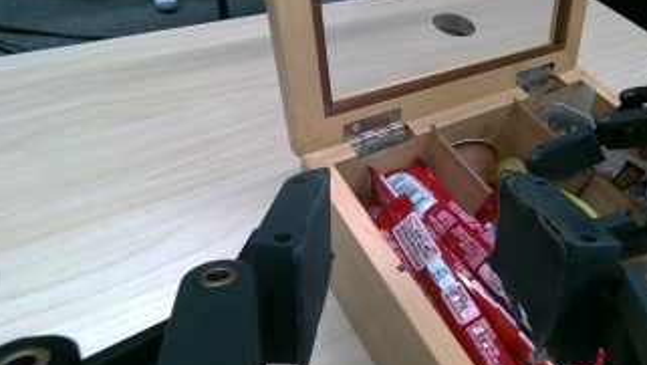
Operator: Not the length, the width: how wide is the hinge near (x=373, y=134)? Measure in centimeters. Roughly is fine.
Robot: roughly 2 centimeters
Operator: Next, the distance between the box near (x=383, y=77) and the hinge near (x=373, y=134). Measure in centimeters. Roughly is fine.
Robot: roughly 3 centimeters
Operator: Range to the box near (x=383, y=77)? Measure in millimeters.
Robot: roughly 246 millimeters
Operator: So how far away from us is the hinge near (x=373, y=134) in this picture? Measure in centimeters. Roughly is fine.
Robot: roughly 25 centimeters
